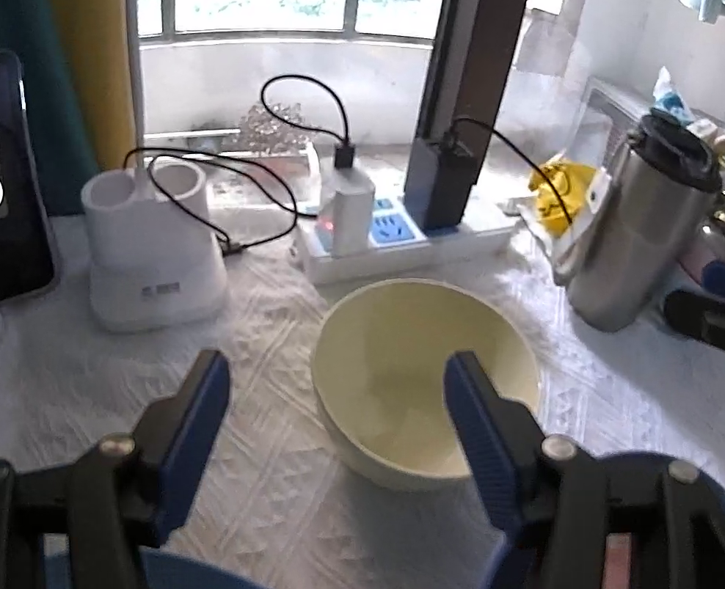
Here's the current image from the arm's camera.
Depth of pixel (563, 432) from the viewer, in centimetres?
27.2 cm
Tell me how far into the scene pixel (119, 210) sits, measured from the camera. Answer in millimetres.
259 mm
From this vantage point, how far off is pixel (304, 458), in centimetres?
24.0 cm
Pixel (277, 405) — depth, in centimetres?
26.1 cm
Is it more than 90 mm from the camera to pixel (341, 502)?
yes
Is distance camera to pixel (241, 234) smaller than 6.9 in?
no
